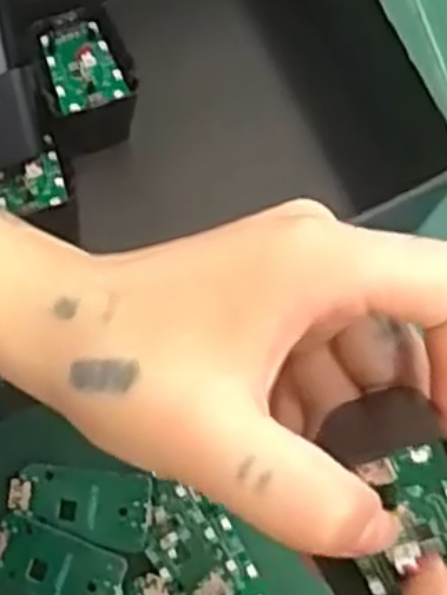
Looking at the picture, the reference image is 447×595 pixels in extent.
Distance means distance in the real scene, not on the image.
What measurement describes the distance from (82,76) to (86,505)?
0.20 meters

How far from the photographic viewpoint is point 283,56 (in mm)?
458

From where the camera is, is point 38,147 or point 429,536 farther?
point 38,147

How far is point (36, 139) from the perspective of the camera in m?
0.39

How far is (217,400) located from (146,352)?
2.3 cm

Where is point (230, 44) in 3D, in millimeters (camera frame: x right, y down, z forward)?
(4, -135, 458)

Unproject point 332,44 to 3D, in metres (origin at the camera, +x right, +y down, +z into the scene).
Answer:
(0.057, -0.131, 0.451)

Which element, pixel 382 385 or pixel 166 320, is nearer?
pixel 166 320

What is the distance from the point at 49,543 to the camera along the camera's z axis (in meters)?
0.39

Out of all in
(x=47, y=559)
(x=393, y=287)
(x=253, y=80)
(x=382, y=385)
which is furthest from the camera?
(x=253, y=80)

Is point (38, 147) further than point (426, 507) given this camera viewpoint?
Yes

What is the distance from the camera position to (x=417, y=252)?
0.21m

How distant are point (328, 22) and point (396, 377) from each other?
0.26 meters

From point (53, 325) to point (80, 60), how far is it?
8.56 inches

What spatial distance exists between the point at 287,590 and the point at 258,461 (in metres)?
0.21

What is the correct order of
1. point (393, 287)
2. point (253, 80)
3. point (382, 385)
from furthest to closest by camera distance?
point (253, 80)
point (382, 385)
point (393, 287)

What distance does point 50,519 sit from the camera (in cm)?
38.9

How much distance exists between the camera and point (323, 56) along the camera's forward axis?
0.46 metres

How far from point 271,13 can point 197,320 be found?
0.28 meters

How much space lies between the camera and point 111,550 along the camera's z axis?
0.38 metres

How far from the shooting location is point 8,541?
38.8cm

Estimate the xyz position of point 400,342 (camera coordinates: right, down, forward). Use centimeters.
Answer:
(4.6, 1.2, 23.5)

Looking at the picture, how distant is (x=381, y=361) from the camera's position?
235 millimetres
